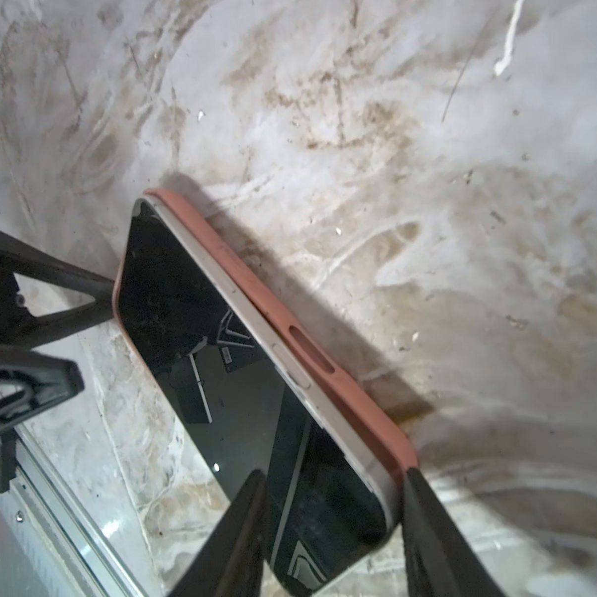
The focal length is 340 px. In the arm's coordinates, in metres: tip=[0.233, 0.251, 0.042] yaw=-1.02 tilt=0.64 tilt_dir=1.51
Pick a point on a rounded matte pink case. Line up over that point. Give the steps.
Rounded matte pink case: pixel (345, 398)
Spot straight below the gripper: (340, 478)
Error right in the picture ~ -0.003 m
Error up in the picture ~ 0.020 m
Picture right, in the arm's axes = (cos(yaw), sin(yaw)) = (cos(-1.02), sin(-1.02)) = (0.523, -0.852)
Picture up, in the arm's axes = (-sin(yaw), cos(yaw)) = (0.852, 0.523)
Move = error right * picture right + error up * picture up = -0.003 * (0.523, -0.852) + 0.020 * (0.852, 0.523) = (0.015, 0.013) m
Goal = tip + move = (0.233, 0.251) + (0.015, 0.013) = (0.248, 0.264) m
Distance to move = sqrt(0.015**2 + 0.013**2) = 0.01985 m
Lined up to begin with (within 0.02 m)? 0.01985 < 0.02, so yes
